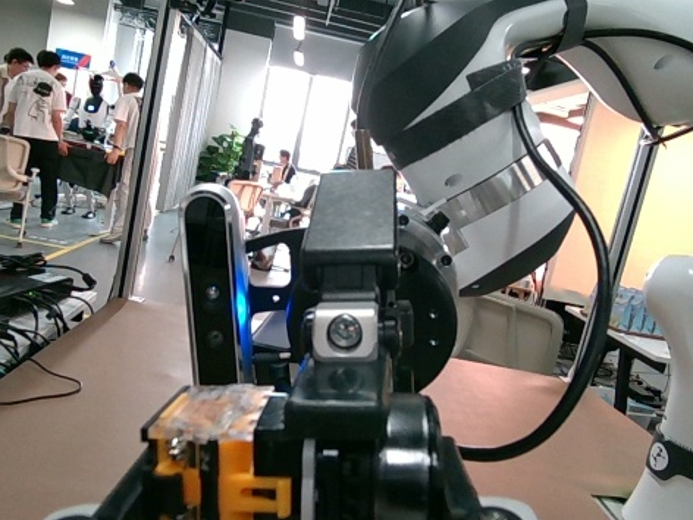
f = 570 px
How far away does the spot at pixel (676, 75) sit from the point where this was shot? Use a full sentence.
The spot at pixel (676, 75) sits 42.0 centimeters from the camera.

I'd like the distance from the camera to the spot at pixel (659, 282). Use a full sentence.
The scene depth at the spot at pixel (659, 282) is 82.1 centimeters.

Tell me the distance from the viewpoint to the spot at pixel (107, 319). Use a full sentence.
The z-distance from the camera to the spot at pixel (107, 319) is 123.0 centimeters.

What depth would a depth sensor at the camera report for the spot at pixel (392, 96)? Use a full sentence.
The depth of the spot at pixel (392, 96) is 34.1 centimeters.

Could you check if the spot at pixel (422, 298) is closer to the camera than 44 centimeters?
yep

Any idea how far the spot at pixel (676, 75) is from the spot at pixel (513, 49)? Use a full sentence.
The distance from the spot at pixel (676, 75) to the spot at pixel (513, 49) is 14.6 centimeters.

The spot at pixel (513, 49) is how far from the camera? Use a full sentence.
The image puts the spot at pixel (513, 49) at a depth of 36.8 centimeters.

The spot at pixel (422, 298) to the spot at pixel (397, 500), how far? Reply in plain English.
Straight-line distance, the spot at pixel (422, 298) to the spot at pixel (397, 500): 14.2 centimeters.

